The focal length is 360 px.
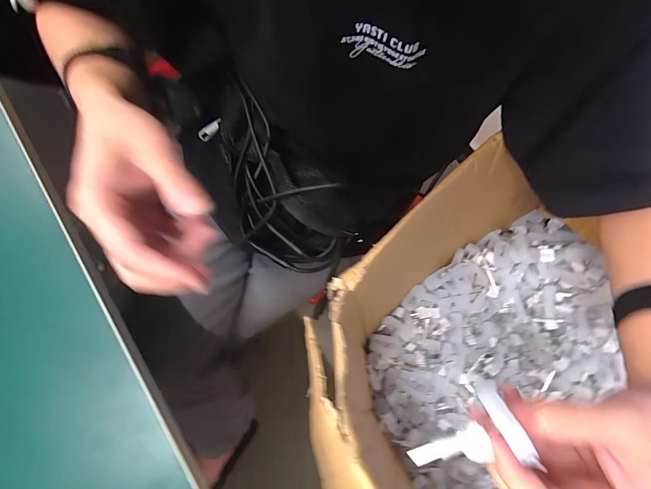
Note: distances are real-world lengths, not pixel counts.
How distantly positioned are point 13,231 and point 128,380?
32.9 cm

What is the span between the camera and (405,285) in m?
0.507

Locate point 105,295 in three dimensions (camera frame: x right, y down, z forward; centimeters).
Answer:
(-19.1, 4.4, 31.1)

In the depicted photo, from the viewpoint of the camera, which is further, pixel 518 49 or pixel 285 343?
pixel 285 343

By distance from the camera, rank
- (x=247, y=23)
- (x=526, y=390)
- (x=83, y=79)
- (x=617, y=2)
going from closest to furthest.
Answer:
(x=617, y=2) → (x=83, y=79) → (x=247, y=23) → (x=526, y=390)

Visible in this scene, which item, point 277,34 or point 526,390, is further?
point 526,390

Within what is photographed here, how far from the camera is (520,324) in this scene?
482 millimetres

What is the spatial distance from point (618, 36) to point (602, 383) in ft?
1.395

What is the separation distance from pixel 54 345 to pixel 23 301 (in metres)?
0.087

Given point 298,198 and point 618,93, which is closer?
point 618,93

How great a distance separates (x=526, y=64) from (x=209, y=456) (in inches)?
30.54

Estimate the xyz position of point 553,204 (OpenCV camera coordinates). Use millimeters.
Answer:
(202, -35, 319)

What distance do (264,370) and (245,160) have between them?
0.751 meters

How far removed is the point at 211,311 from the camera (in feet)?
1.461

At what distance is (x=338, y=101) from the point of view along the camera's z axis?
1.357ft

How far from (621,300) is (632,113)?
0.449 ft

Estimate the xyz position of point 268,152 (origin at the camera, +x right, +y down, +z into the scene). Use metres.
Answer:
(-0.066, -0.107, 0.413)

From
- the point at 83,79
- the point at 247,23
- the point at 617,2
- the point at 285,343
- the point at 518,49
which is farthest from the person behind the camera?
the point at 285,343

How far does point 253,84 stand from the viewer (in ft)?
1.299

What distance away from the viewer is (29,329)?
558mm

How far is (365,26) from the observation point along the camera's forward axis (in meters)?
0.245

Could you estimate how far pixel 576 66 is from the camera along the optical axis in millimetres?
272

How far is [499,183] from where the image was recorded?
451 millimetres
